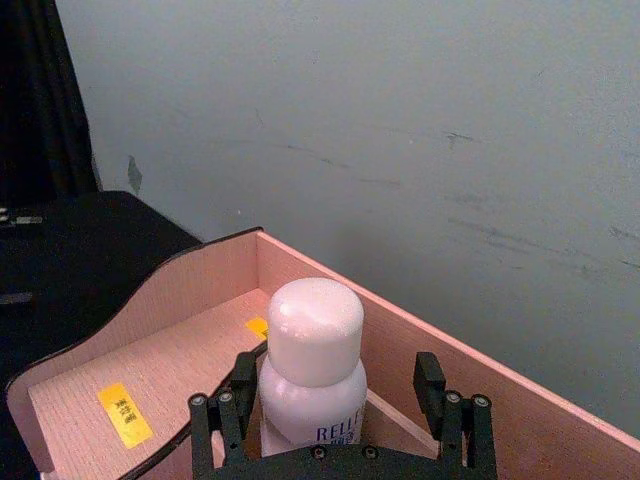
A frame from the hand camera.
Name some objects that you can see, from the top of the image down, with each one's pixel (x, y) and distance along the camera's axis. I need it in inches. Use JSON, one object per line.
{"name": "black curtain", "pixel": [46, 152], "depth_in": 32.7}
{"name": "yellow label sticker", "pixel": [258, 324], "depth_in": 12.0}
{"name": "pink wooden shelf", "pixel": [183, 329], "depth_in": 11.6}
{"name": "white plastic bottle", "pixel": [313, 385], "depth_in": 5.6}
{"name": "yellow label sticker", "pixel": [122, 411], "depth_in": 9.0}

